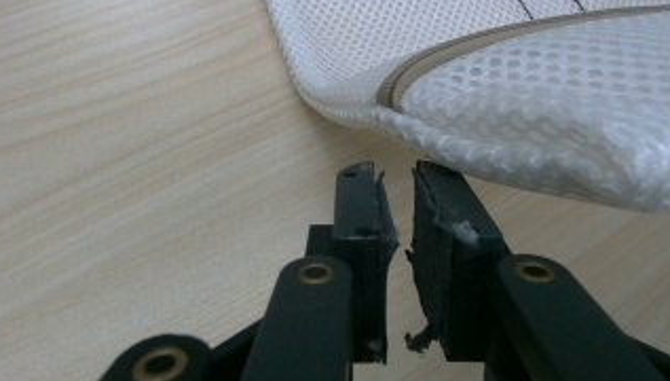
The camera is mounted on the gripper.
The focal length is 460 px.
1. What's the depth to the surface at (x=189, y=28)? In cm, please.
20.3 cm.
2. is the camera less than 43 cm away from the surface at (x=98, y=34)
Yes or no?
Yes.
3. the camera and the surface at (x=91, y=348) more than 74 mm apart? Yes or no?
Yes.
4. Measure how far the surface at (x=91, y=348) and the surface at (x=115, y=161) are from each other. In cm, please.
6.6 cm.
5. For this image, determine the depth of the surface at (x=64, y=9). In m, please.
0.204 m.
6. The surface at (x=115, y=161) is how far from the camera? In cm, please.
17.7 cm.
